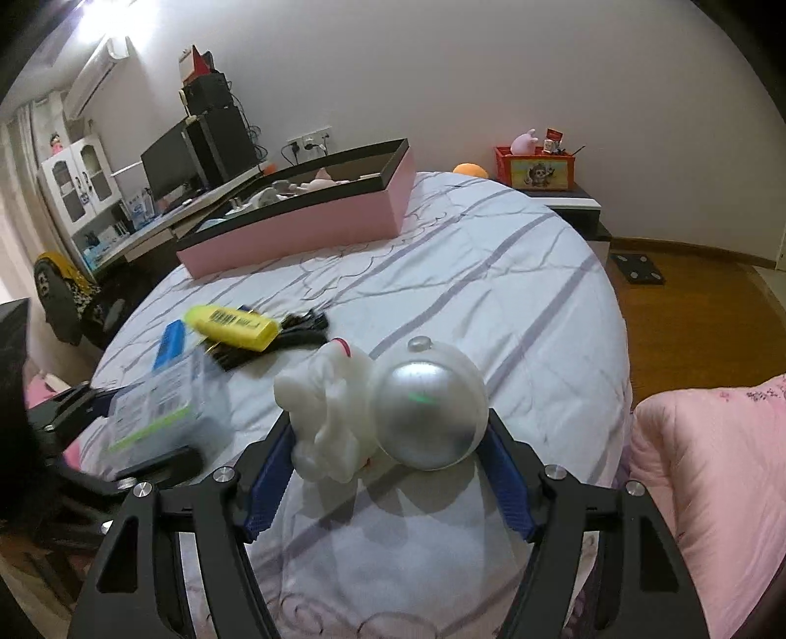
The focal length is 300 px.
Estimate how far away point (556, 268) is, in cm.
17.4
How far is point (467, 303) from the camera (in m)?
0.17
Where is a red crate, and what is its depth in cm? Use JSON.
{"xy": [536, 170], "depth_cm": 96.3}
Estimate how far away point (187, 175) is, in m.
1.21
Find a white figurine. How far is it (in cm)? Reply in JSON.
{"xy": [329, 423], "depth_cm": 9.3}
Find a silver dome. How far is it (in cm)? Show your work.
Position in the image: (428, 413)
Edges: (371, 409), (487, 396)
Size in the image = √((487 − 371)² + (409 − 396)²) = 117 px
Physical size ≈ 3.8 cm
Distance from the camera = focal length × physical size ÷ size in the image = 300 × 3.8 ÷ 117 = 9.7 cm
